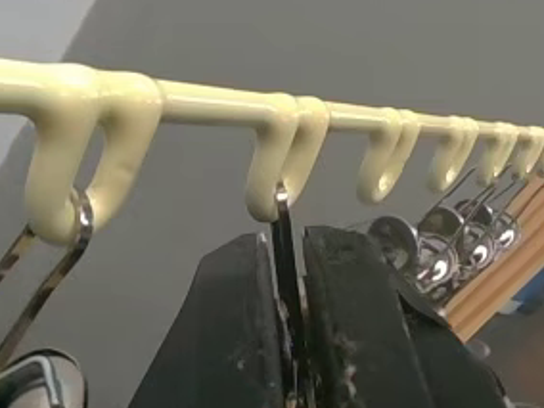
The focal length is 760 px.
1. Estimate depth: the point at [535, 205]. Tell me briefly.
Estimated at 45.3 centimeters.
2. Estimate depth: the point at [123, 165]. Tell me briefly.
9.5 centimeters.
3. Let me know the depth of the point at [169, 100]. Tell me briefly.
Estimated at 9.8 centimeters.
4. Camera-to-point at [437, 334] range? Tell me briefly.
About 8.0 centimeters from the camera.
